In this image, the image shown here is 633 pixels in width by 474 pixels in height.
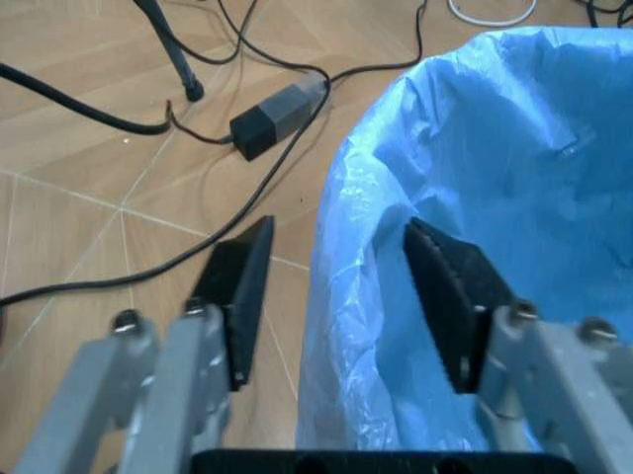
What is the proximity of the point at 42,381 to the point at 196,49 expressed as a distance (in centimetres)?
53.6

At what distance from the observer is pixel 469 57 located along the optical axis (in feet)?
0.442

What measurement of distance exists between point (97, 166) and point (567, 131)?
58.8 cm

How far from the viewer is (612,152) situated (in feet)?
0.533

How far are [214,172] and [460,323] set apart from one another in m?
0.448

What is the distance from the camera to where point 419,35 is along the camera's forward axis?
655mm

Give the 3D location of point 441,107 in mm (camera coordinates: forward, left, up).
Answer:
(143, -57, 44)

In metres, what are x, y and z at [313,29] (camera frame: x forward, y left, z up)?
(0.692, 0.006, 0.341)

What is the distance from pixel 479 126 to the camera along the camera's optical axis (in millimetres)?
153

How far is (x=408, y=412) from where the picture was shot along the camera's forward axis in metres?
0.231

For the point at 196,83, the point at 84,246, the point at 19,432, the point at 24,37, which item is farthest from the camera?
the point at 24,37

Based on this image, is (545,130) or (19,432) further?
(19,432)

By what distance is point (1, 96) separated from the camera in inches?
24.07

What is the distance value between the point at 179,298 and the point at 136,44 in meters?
0.541

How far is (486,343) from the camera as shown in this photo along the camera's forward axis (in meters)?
0.085

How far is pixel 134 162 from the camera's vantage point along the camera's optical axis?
50.2 centimetres

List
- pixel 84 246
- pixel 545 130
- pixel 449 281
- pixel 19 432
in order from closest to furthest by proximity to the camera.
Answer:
pixel 449 281 → pixel 545 130 → pixel 19 432 → pixel 84 246

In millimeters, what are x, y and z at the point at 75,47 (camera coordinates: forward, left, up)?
(698, 534, 315)

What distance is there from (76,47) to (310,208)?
65.1cm

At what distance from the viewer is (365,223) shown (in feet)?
0.322

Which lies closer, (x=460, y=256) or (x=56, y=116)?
(x=460, y=256)

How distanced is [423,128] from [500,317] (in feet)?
0.267

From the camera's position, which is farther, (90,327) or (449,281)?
(90,327)
